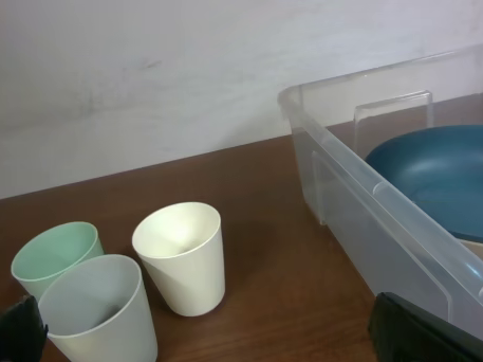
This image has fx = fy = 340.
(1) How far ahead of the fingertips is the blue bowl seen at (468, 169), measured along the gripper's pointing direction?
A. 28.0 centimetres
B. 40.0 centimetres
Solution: A
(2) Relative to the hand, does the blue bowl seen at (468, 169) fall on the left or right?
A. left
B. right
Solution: B
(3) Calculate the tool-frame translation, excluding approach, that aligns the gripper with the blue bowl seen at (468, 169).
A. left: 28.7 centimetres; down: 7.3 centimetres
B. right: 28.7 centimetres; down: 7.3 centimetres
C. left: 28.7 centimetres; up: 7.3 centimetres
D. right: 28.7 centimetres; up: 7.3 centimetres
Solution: B
